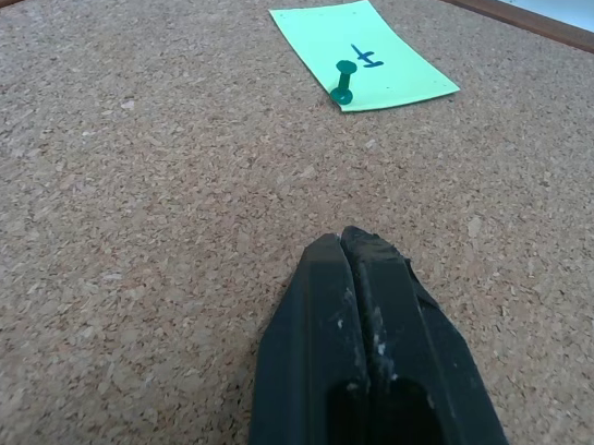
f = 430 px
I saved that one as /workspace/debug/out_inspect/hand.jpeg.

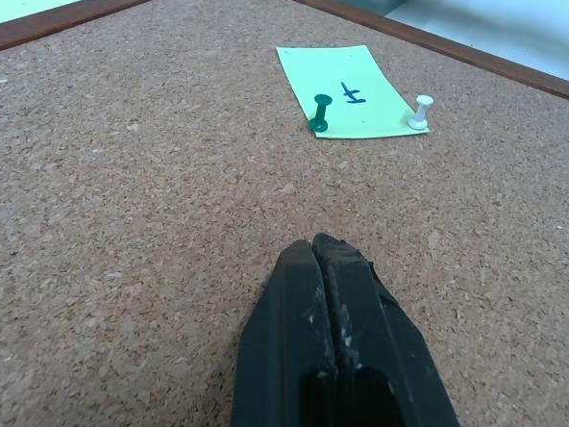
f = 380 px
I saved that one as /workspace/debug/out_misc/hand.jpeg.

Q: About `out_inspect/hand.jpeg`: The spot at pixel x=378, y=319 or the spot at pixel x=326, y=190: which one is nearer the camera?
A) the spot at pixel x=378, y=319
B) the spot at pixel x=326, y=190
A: A)
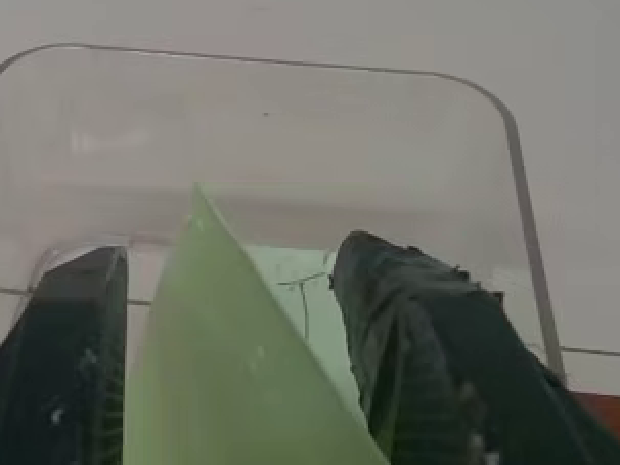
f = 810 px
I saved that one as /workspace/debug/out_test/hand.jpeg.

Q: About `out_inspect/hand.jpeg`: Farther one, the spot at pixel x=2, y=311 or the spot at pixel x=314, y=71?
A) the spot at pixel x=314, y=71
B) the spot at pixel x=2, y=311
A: A)
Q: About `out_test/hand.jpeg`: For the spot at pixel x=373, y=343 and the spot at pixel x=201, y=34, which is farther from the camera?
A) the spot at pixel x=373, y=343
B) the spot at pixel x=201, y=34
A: B)
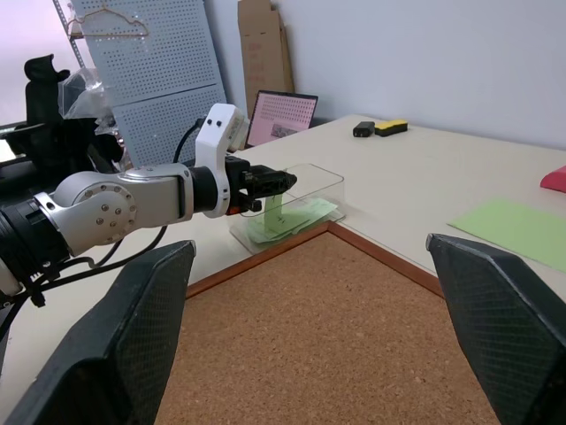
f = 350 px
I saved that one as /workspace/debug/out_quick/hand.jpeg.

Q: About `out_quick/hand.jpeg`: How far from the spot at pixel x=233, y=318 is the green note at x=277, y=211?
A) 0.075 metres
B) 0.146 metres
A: B)
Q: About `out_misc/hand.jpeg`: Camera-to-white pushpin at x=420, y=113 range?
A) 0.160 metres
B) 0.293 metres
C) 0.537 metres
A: A)
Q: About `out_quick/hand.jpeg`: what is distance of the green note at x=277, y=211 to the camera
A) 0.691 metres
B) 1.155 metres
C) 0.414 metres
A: C)
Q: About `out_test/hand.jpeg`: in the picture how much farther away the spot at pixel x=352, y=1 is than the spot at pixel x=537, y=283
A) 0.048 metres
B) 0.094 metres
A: B)
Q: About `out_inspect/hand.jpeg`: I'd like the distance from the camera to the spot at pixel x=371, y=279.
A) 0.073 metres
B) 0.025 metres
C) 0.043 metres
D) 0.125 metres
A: A)
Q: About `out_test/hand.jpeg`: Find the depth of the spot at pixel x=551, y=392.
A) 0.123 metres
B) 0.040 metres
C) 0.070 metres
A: C)
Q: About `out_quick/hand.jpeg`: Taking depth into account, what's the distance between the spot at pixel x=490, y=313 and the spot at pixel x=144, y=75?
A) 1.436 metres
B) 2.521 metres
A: A)
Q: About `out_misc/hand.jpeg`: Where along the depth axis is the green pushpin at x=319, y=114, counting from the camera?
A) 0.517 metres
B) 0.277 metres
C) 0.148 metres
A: C)
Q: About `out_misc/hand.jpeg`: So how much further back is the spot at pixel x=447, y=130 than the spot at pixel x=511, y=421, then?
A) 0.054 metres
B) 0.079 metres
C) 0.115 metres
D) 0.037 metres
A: B)
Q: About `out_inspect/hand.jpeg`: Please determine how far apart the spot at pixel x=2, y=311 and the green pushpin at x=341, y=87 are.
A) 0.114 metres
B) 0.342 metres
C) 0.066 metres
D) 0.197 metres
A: A)
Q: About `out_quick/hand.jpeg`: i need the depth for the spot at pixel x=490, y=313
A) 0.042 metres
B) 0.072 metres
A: B)
